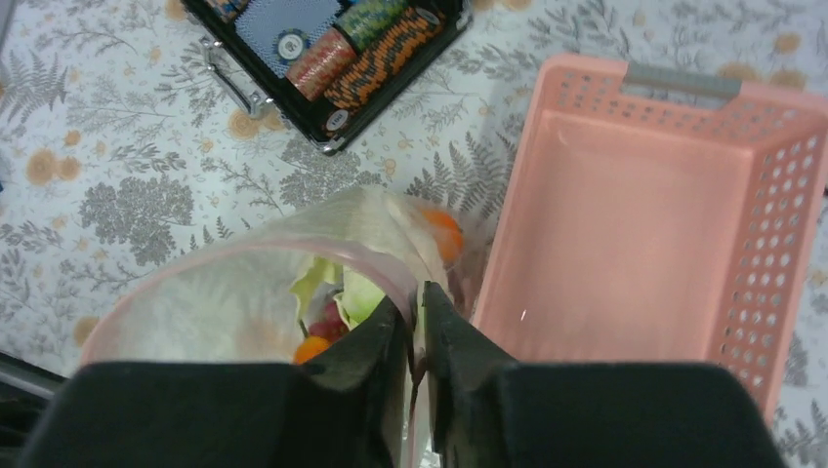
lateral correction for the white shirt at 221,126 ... no white shirt visible
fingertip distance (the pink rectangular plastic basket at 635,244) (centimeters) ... 30.9
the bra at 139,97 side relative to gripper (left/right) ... bra not found
